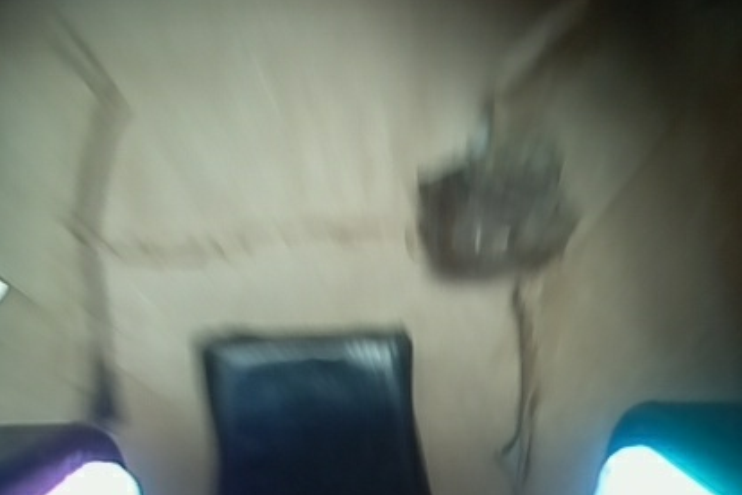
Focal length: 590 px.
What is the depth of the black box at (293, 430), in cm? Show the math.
Actual size ≈ 4.8 cm
Edge pixels: (215, 438), (415, 418)
Size in the image = sqrt((415 - 215)^2 + (438 - 418)^2) = 201 px
Depth = focal length * actual size / size in the image = 590 * 4.8 / 201 = 14.1 cm
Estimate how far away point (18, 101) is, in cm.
15.0
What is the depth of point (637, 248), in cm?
15.0
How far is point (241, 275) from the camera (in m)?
0.149
